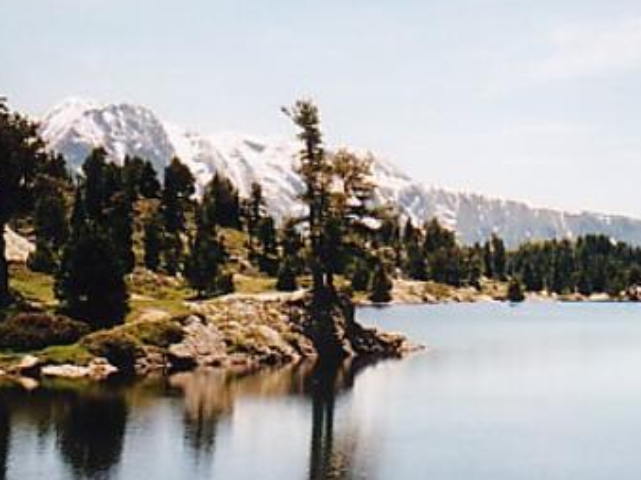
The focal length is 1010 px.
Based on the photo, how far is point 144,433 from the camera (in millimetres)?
62801

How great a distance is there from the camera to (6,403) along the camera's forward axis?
71675 millimetres

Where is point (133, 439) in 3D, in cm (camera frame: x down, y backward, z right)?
(1198, -6095, -1117)

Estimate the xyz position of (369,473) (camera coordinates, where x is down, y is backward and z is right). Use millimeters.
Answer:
(12320, -52489, 2575)

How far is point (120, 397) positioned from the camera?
76625mm

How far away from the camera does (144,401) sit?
247ft

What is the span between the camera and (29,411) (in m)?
68.9

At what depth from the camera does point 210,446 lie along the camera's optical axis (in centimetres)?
5952

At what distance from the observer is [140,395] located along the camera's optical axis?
256 ft

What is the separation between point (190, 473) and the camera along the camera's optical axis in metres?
52.8

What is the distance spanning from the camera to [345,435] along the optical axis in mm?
63339
